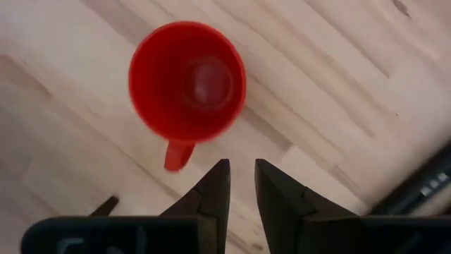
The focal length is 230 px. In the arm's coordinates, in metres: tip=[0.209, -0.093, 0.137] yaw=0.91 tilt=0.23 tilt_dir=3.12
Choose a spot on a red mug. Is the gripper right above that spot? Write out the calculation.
Red mug: pixel (187, 76)
Spot straight below the gripper: (251, 122)
Error right in the image ≈ -0.069 m
Error up in the image ≈ 0.050 m
Image right, in the arm's axes = (cos(yaw), sin(yaw)) = (cos(0.91), sin(0.91)) = (0.614, 0.790)
Image up, in the arm's axes = (-sin(yaw), cos(yaw)) = (-0.790, 0.614)
Move = error right * image right + error up * image up = -0.069 * (0.614, 0.790) + 0.050 * (-0.790, 0.614) = (-0.082, -0.024) m
Goal = tip + move = (0.209, -0.093) + (-0.082, -0.024) = (0.127, -0.117) m
Distance to move = sqrt((-0.082)^2 + (-0.024)^2) = 0.085 m
Lined up (within 0.02 m)? 0.085 >= 0.02, so no
